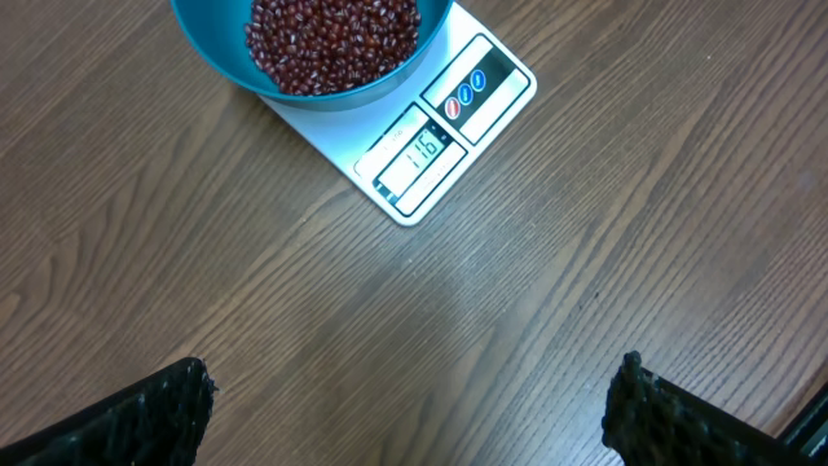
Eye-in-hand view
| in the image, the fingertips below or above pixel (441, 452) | above |
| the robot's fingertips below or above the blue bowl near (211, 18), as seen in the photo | below |
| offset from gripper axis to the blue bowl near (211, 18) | left by 127 mm and up by 78 mm |
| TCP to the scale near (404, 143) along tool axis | 238 mm |
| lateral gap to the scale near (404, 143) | left by 9 mm |
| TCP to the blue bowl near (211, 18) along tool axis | 221 mm |
